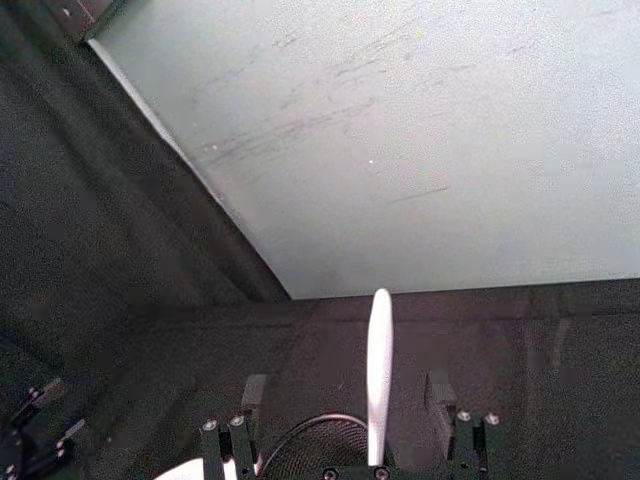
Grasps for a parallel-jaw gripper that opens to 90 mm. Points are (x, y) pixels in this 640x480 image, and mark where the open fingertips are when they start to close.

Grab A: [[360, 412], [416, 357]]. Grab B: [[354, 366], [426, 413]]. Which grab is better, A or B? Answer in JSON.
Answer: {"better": "B", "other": "finger_hits_object"}

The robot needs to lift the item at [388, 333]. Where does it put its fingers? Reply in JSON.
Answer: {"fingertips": [[363, 369], [418, 402]]}

